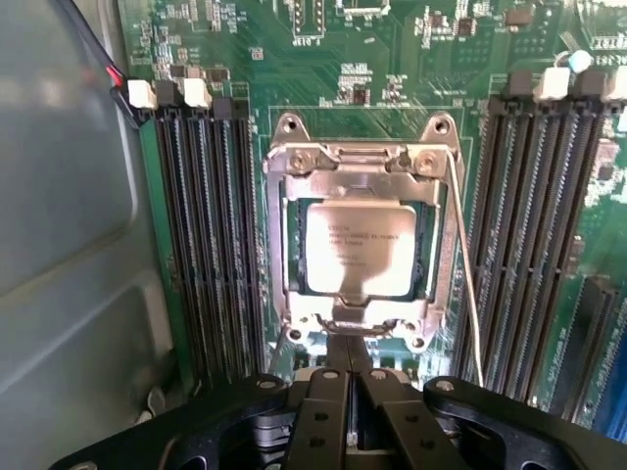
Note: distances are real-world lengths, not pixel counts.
Please give distance of the spot at x=503, y=90 from the spot at x=171, y=200. -> 13.2 cm
which one is more distant the spot at x=310, y=410 or the spot at x=240, y=122 -> the spot at x=240, y=122
Which one's further back, the spot at x=286, y=372 or the spot at x=219, y=240? -> the spot at x=286, y=372
